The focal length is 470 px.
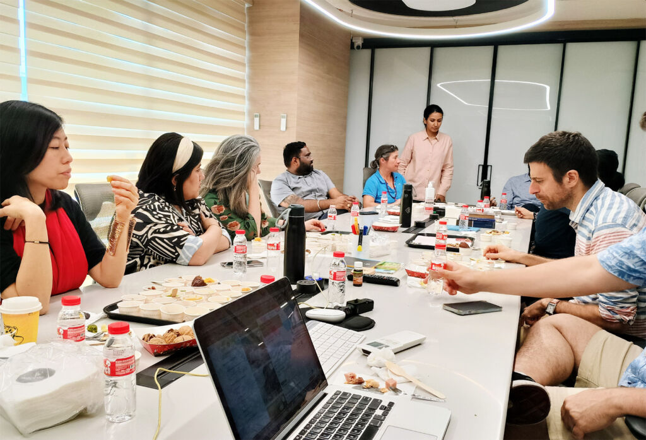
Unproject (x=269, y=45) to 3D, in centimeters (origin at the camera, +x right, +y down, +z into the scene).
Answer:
(-59, -192, 520)

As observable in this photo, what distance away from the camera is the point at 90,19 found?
3.46 metres

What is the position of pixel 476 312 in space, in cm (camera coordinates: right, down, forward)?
(50, 30, 154)

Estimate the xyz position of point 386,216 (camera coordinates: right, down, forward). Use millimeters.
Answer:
(480, -26, 3586)

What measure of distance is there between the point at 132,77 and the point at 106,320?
307 cm

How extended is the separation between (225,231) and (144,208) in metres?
0.52

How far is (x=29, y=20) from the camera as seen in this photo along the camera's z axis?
3.06 m

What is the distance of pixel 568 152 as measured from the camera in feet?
7.24

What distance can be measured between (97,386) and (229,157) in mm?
2047

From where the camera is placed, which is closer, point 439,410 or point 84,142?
point 439,410

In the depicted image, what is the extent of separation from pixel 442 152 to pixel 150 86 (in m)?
3.65

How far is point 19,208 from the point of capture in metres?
1.41

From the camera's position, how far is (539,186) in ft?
7.75

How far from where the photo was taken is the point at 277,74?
522cm

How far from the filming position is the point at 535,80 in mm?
6055

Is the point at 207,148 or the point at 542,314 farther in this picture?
the point at 207,148

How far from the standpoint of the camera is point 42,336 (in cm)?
123

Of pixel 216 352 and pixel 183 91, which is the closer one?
pixel 216 352

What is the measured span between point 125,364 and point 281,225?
6.29 ft

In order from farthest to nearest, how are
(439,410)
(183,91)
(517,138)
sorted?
(517,138)
(183,91)
(439,410)

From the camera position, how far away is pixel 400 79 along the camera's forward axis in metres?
6.63

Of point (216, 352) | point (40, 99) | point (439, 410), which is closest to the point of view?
point (216, 352)

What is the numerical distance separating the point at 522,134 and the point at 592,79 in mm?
1009
